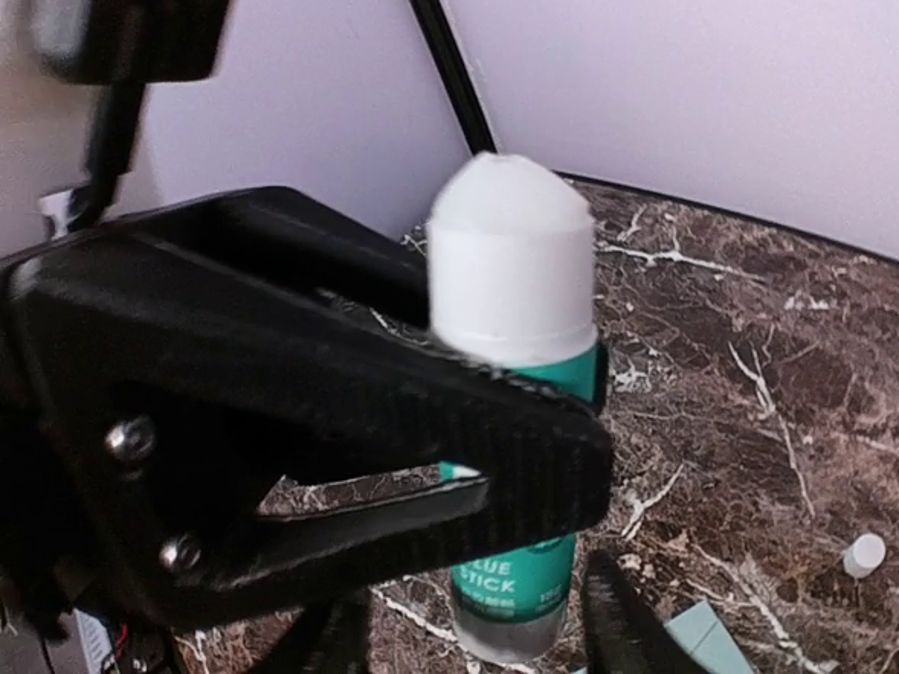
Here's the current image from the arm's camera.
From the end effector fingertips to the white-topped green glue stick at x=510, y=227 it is 6.9 centimeters.
